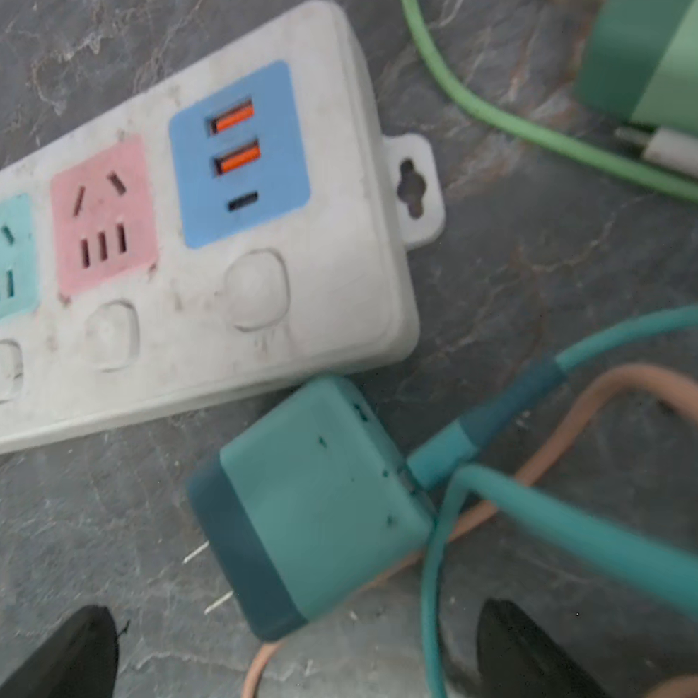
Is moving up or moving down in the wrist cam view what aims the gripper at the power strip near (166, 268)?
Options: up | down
up

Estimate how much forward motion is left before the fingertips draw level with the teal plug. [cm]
1.7 cm

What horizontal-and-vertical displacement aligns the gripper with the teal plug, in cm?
right by 0.2 cm / up by 1.6 cm

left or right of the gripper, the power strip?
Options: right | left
left

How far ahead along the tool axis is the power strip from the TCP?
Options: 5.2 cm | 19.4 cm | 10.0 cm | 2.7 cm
5.2 cm

